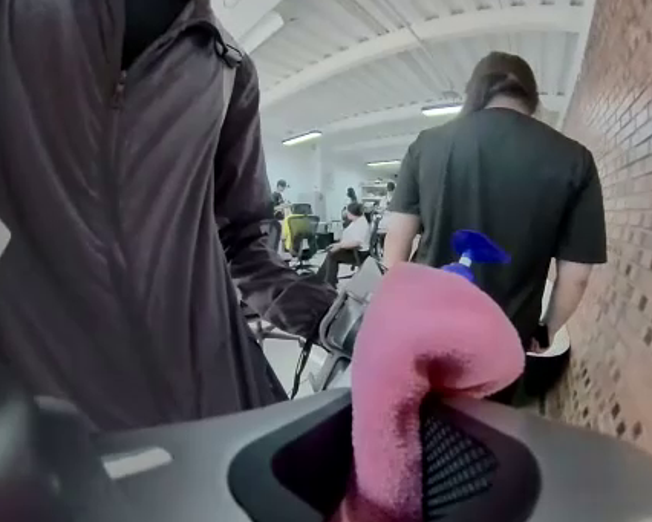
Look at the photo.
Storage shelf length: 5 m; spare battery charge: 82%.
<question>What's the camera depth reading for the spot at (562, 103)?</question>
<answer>Approx. 1.643 m</answer>
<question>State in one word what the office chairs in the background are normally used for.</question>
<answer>Sitting</answer>
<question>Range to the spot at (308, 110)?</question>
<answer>Approx. 3.876 m</answer>
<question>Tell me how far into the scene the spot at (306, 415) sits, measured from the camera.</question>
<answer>Approx. 0.071 m</answer>
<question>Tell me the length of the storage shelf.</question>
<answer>The storage shelf is 5 m long.</answer>
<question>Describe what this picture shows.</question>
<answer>A pink cloth is draped over a dark holder in the foreground, with a person in a dark jacket on the left, a person in a black T-shirt seen from behind on the right, and people and office chairs in a bright room beyond.</answer>
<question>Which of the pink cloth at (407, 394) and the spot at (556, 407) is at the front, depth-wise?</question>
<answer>The pink cloth at (407, 394)</answer>
